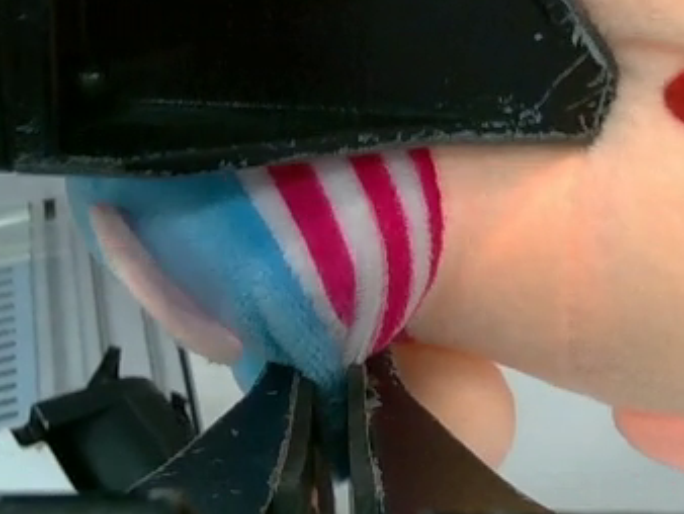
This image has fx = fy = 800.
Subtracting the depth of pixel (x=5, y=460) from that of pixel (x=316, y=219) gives -19.7 cm.
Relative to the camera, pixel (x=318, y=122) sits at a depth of 10.3 cm.
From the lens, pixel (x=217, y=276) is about 11.3 cm away.
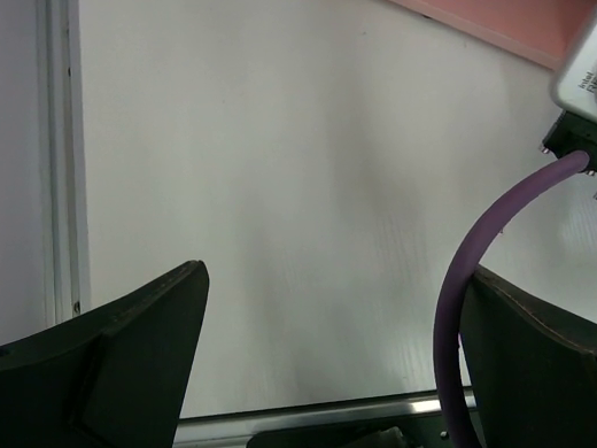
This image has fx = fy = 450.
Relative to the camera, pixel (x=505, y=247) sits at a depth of 34.0 cm.
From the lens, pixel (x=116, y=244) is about 39.9 cm away.
